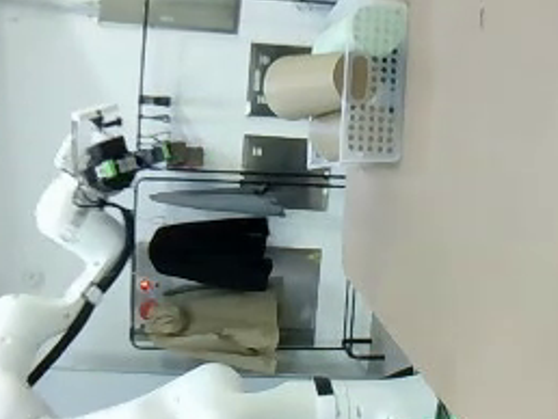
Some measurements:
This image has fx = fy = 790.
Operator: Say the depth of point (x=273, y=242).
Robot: Approximately 173.3 in
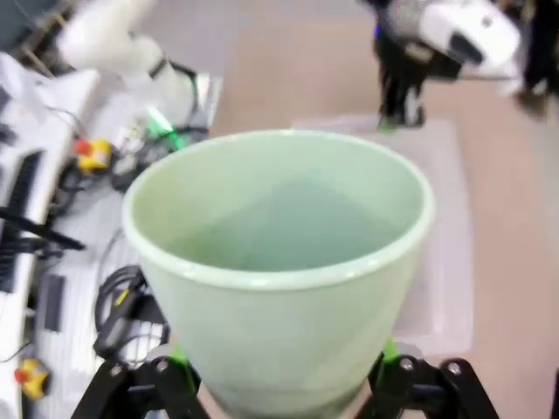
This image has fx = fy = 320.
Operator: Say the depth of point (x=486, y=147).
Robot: Approximately 17.6 in
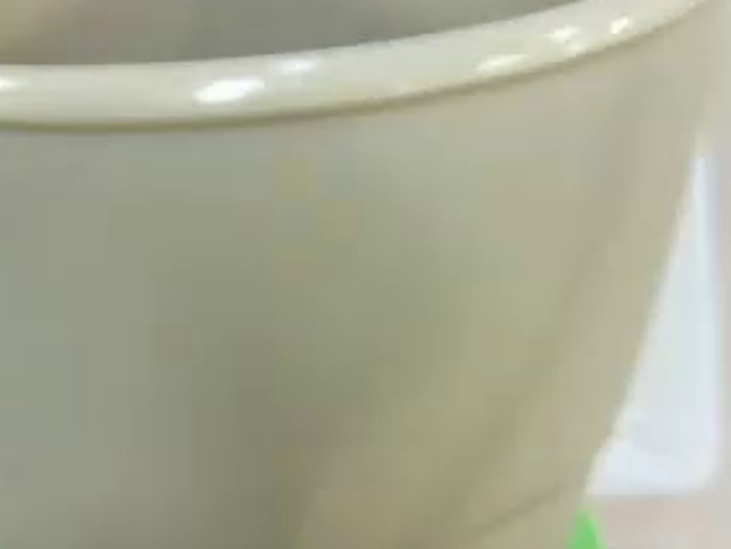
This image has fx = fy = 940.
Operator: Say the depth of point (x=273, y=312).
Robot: Approximately 2.3 in
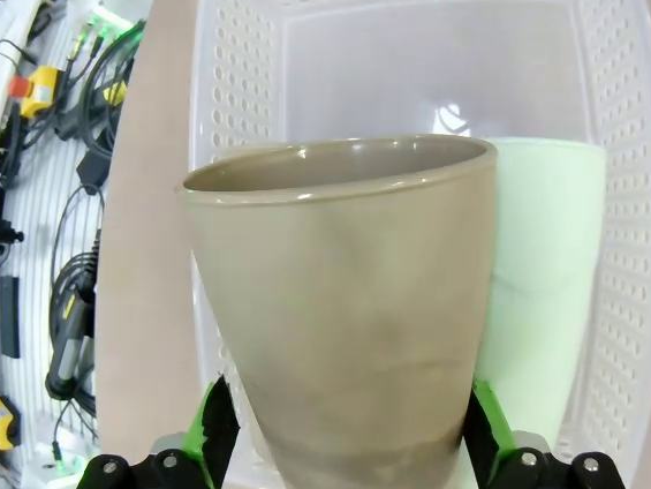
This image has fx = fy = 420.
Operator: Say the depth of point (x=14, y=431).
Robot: Approximately 23.3 in
